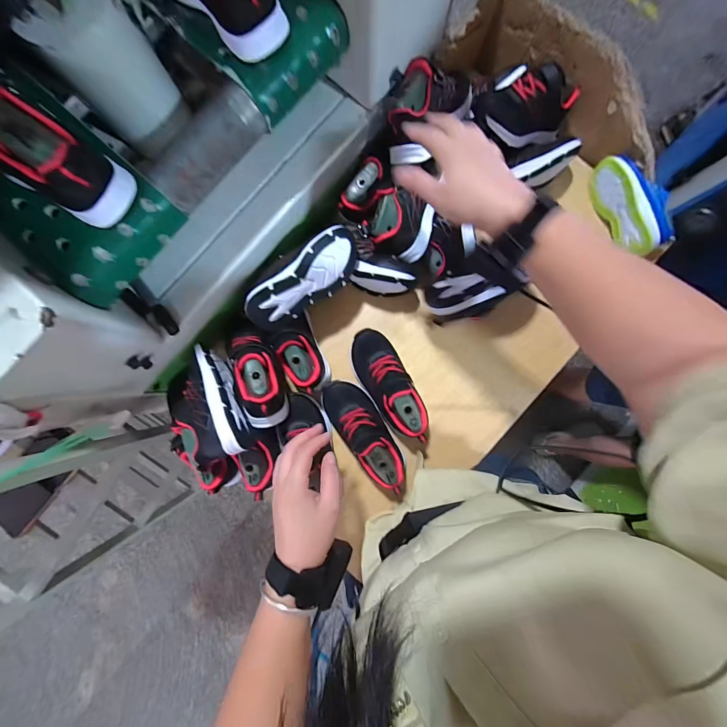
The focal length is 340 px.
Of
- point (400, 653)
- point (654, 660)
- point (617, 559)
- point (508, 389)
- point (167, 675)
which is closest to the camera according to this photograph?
point (654, 660)

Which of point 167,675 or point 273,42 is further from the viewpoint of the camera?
point 167,675

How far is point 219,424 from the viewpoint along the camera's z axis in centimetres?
43.8

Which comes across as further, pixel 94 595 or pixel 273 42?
pixel 94 595

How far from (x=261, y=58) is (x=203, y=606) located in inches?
66.76

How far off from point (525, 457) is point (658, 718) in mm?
1395

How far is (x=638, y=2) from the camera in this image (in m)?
1.405

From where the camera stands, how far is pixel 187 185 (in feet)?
1.212

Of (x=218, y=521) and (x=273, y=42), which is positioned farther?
(x=218, y=521)

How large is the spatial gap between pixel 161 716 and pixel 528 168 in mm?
2073

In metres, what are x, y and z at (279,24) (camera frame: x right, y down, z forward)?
(-0.085, -0.343, 0.343)

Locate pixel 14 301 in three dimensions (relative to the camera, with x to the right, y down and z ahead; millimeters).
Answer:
(-307, -55, 298)

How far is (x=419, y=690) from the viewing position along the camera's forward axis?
20.3 centimetres

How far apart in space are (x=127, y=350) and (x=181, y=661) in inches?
60.48

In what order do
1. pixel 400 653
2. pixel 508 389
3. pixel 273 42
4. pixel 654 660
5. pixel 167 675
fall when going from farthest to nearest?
1. pixel 167 675
2. pixel 508 389
3. pixel 273 42
4. pixel 400 653
5. pixel 654 660

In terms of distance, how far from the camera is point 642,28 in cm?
139.4

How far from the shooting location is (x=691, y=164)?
968 millimetres

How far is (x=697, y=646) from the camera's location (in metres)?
0.143

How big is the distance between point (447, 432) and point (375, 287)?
0.277 metres

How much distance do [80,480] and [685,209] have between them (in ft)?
4.642

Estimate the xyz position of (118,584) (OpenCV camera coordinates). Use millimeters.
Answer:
(-959, 865, 1328)

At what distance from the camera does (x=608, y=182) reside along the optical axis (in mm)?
558

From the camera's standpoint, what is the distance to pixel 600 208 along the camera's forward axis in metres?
0.585
